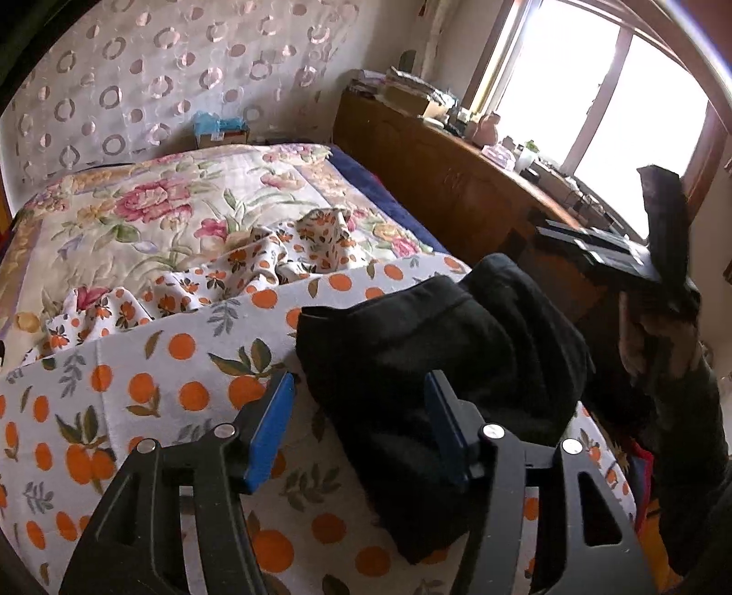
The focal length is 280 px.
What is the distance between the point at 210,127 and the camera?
3.891 feet

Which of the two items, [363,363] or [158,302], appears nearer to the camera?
[363,363]

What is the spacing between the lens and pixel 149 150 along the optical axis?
3.648ft

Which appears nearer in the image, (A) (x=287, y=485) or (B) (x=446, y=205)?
(A) (x=287, y=485)

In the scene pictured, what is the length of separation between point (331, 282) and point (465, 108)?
1770 millimetres

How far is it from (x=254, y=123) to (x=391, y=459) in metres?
1.89

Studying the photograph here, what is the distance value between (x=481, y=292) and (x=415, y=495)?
172 millimetres

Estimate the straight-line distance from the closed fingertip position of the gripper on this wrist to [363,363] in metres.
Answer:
0.03

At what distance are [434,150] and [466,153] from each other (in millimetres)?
189

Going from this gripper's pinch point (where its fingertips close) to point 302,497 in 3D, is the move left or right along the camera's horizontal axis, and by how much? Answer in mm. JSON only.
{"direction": "left", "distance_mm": 30}

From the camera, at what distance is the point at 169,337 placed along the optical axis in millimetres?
162

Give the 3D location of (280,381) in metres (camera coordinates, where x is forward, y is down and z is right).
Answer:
(0.105, 0.028, -0.031)

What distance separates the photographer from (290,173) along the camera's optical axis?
3.005ft

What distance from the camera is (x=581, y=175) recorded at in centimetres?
102.6

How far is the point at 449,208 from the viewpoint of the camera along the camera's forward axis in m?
1.31

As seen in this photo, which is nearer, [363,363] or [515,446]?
[515,446]

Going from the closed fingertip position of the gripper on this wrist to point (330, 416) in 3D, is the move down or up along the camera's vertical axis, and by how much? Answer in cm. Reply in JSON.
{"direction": "down", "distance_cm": 2.9}

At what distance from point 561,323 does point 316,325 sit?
204 millimetres

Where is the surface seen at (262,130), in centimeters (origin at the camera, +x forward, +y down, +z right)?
(146.1, -113.8, -61.7)

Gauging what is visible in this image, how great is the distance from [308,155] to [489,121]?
3.229ft

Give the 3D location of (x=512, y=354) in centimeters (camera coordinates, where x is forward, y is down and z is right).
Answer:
(18.5, 3.3, 11.3)

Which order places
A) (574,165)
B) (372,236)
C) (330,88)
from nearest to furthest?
(372,236)
(574,165)
(330,88)

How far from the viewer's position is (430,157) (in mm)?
1287

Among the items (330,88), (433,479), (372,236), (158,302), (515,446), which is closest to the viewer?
(515,446)

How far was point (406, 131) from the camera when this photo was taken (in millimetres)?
1332

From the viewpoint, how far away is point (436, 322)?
0.19m

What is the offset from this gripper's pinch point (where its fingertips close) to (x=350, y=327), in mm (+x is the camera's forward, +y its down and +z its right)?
(44, -24, -5)
